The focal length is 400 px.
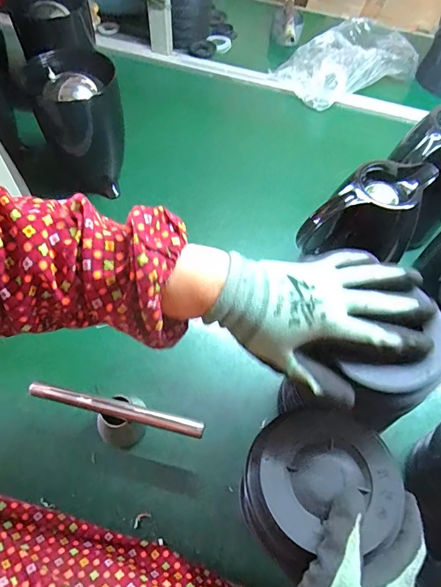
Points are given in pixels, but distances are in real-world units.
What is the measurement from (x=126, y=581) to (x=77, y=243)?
0.30 metres

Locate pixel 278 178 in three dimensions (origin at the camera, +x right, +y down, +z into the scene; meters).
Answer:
(0.153, -0.303, 1.048)

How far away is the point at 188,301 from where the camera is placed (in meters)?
0.30

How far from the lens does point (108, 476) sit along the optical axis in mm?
469

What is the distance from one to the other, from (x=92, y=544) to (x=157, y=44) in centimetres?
94.2

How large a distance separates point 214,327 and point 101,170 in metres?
0.34

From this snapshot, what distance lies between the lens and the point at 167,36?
2.861ft

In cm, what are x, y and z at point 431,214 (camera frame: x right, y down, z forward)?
(32.7, -12.3, 61.9)

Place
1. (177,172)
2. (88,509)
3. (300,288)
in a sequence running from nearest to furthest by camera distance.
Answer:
(300,288) → (88,509) → (177,172)

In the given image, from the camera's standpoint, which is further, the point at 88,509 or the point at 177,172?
the point at 177,172

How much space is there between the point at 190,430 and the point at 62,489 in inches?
6.81

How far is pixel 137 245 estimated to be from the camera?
284 mm

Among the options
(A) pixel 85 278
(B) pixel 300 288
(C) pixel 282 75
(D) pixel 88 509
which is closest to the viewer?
(A) pixel 85 278

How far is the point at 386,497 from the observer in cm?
31.3

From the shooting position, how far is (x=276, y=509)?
0.31 metres

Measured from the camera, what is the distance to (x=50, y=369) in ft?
1.73

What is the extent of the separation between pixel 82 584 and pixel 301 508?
0.20m

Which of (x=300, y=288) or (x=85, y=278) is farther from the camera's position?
(x=300, y=288)

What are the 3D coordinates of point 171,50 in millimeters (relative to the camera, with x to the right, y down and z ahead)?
(-110, -551, 903)

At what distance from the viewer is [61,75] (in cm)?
56.8

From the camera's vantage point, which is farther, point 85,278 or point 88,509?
point 88,509

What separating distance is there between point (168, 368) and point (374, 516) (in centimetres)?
31.3

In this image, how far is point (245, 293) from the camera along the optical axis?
1.015ft
